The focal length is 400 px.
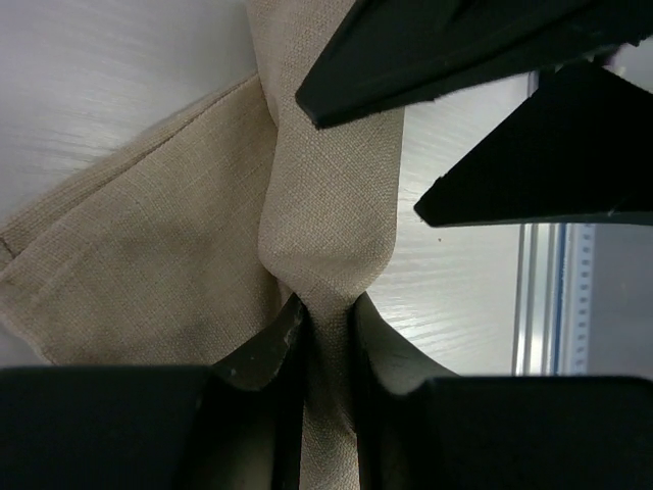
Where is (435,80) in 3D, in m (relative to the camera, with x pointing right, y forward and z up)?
(0.019, 0.073, 0.031)

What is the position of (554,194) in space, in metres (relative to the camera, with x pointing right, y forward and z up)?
(0.072, 0.129, 0.017)

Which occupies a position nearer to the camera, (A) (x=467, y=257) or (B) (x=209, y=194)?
(B) (x=209, y=194)

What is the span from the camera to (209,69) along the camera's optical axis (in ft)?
0.43

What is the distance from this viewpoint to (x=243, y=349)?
3.63 inches

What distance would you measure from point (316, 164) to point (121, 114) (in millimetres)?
59

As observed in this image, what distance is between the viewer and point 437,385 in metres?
0.03

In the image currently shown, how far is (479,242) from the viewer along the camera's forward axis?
0.24 metres

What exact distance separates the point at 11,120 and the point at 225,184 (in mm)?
59

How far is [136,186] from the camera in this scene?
0.386ft

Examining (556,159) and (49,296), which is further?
(556,159)

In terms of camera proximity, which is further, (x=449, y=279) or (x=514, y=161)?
(x=449, y=279)

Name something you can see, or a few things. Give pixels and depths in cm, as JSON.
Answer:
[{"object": "napkin", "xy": [327, 194], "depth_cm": 12.2}]

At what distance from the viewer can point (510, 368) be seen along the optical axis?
0.900ft

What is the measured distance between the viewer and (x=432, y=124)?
209mm

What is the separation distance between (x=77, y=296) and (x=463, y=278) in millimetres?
192

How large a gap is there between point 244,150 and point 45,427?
119 mm

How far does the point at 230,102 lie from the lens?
5.35 inches
